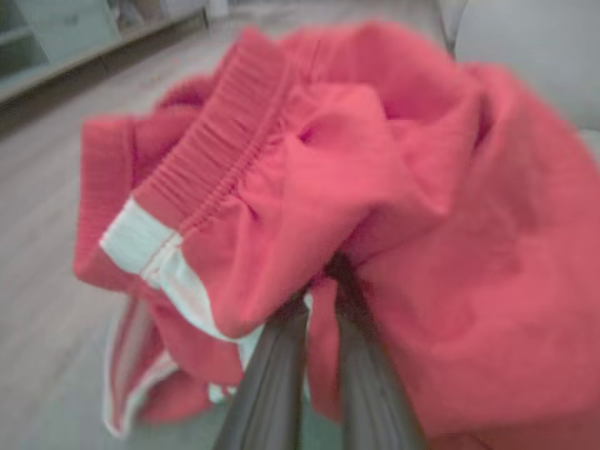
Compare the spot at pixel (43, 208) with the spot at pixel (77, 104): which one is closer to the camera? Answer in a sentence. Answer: The closer one is the spot at pixel (43, 208).
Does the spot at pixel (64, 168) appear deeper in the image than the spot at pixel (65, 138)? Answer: No.
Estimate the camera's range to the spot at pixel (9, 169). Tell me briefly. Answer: Depth: 112.6 cm.
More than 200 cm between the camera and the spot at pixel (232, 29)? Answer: Yes.
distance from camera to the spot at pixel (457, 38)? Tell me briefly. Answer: Looks like 114.0 cm.
